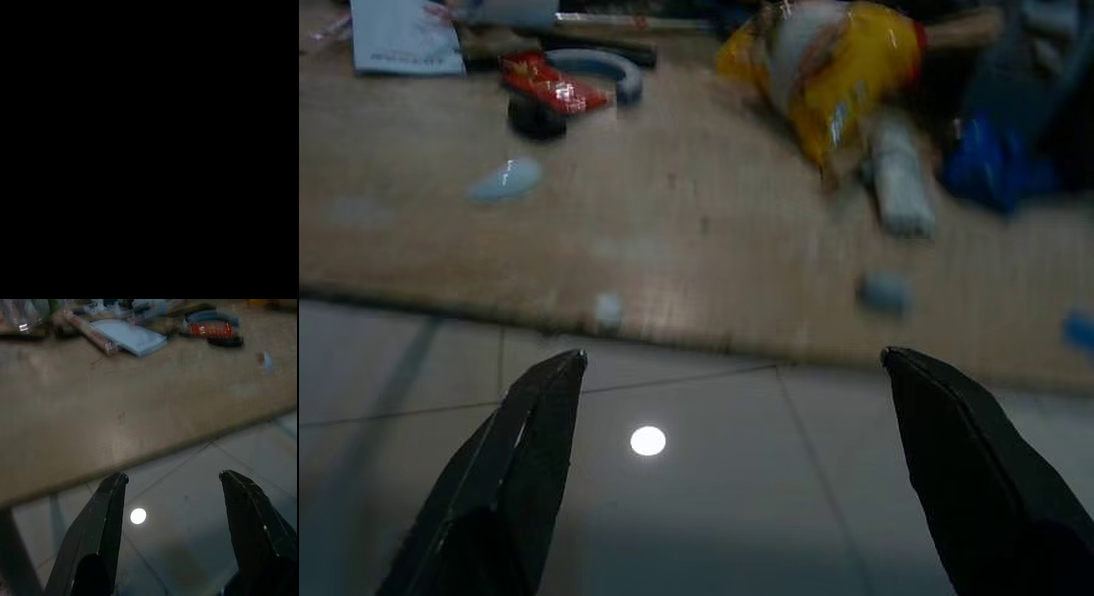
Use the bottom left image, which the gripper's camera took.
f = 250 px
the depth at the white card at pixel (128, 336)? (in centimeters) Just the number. 31.8
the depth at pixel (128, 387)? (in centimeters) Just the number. 24.0
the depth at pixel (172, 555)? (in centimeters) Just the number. 85.6
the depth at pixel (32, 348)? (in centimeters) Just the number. 35.6
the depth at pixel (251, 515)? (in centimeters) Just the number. 8.0
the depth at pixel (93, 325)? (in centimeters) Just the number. 35.5
